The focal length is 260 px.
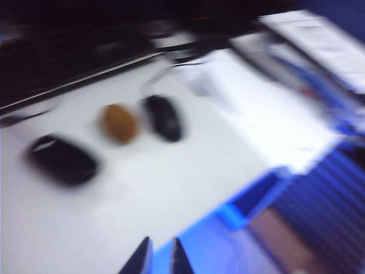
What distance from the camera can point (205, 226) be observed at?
1.193 m

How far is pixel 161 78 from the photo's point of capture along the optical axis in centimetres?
59.3

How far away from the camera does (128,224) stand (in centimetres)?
35.1

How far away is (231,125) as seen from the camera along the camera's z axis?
0.545m

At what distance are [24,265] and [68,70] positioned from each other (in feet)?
1.078

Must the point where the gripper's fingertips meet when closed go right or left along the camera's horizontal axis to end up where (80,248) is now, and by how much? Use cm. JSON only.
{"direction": "left", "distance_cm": 12.0}

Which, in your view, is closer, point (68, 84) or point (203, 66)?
point (68, 84)

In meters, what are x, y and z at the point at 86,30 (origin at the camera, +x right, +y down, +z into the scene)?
(-0.216, -0.228, 0.558)

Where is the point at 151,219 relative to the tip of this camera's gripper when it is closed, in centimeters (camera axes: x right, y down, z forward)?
(-4.1, 7.6, 27.0)

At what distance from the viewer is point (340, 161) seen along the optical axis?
0.996 m

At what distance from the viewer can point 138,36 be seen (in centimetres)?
61.1

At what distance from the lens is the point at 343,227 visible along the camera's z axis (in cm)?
107.1

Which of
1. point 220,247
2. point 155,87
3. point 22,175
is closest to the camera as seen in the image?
point 22,175

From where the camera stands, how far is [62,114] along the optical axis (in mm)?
449

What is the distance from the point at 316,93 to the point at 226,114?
12.46 inches

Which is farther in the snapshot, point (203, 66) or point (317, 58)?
point (317, 58)

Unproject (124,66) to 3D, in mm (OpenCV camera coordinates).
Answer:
(-134, -153, 553)

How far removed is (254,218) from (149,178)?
3.181 ft

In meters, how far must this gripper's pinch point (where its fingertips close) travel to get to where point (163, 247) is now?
0.273

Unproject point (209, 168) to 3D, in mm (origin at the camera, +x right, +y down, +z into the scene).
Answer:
(39, 54, 453)

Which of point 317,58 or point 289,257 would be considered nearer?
point 317,58

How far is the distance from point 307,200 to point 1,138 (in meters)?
1.150

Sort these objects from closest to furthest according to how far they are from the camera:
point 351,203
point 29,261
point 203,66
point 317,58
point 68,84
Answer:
point 29,261
point 68,84
point 203,66
point 317,58
point 351,203

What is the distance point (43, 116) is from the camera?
435 mm

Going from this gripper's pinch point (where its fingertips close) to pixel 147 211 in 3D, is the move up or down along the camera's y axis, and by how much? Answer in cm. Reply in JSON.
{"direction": "down", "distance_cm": 6.7}

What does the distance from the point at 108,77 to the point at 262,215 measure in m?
1.021

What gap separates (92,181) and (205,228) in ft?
2.979
